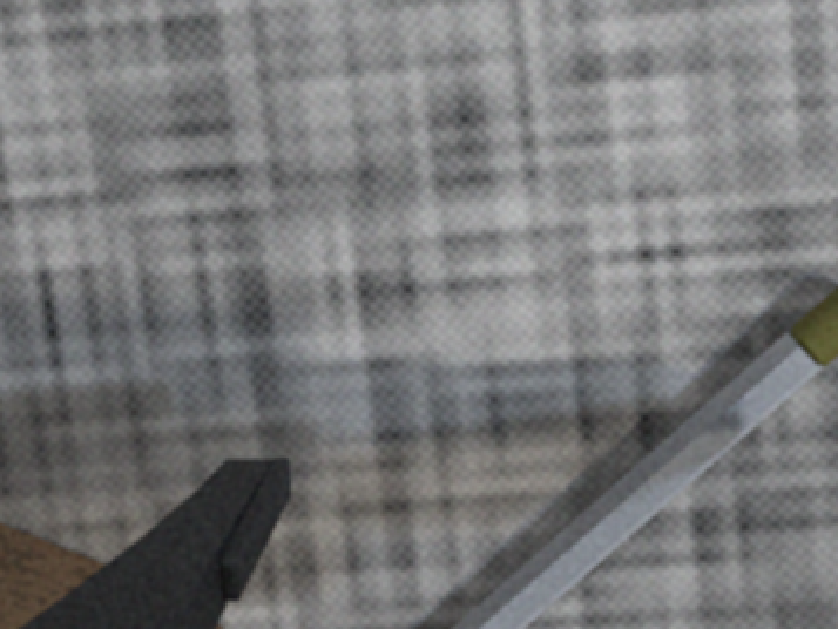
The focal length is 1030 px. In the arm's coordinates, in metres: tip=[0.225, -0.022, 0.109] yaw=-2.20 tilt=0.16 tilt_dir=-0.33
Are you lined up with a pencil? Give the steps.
Pencil: at (618, 512)
Spot straight below the gripper: (582, 399)
Gap right in the picture ~ 0.006 m
Gap up in the picture ~ -0.015 m
Picture right, in the arm's axes = (cos(yaw), sin(yaw)) = (cos(-2.20), sin(-2.20)) = (-0.589, -0.808)
Picture up, in the arm's axes = (-sin(yaw), cos(yaw)) = (0.808, -0.589)
Move = gap right * picture right + gap up * picture up = 0.006 * (-0.589, -0.808) + (-0.015) * (0.808, -0.589) = (-0.016, 0.004) m
New position = tip + move = (0.225, -0.022) + (-0.016, 0.004) = (0.209, -0.018) m
Length of the move = sqrt((-0.016)**2 + 0.004**2) = 0.016 m
Lined up (within 0.02 m)? 0.016 < 0.02, so yes
